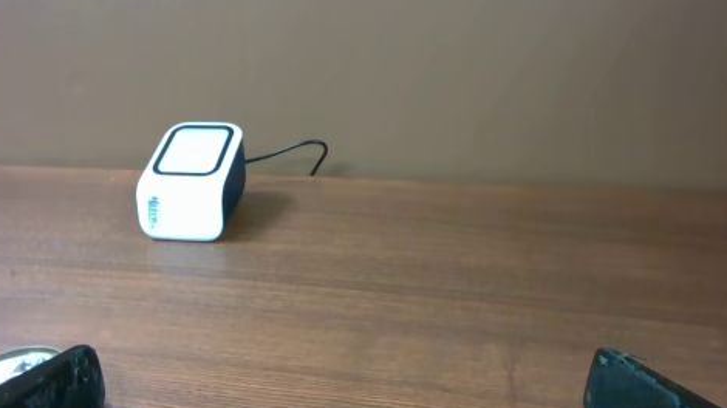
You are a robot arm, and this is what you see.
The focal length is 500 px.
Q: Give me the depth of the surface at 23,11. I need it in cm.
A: 60.8
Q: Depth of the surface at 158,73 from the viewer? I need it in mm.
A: 627
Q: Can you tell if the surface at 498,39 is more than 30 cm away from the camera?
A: Yes
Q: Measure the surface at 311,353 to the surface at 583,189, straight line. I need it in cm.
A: 41.1
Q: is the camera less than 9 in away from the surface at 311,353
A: No
